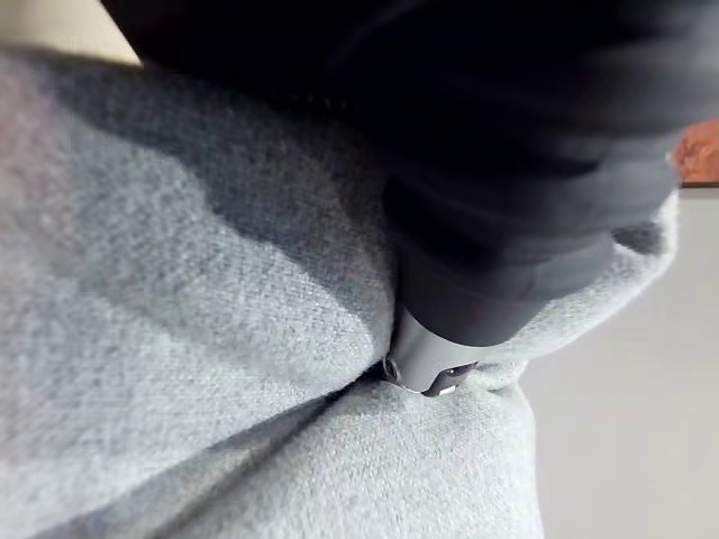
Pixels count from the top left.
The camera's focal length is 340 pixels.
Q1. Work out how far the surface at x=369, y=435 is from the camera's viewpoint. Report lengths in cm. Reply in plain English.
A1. I'd estimate 8.0 centimeters.

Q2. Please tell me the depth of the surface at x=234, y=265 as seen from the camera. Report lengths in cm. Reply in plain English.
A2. 6.1 centimeters from the camera.

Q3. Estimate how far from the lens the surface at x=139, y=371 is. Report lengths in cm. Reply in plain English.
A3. It's 6.0 centimeters away.

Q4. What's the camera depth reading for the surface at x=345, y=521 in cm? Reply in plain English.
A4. About 7.2 centimeters from the camera.

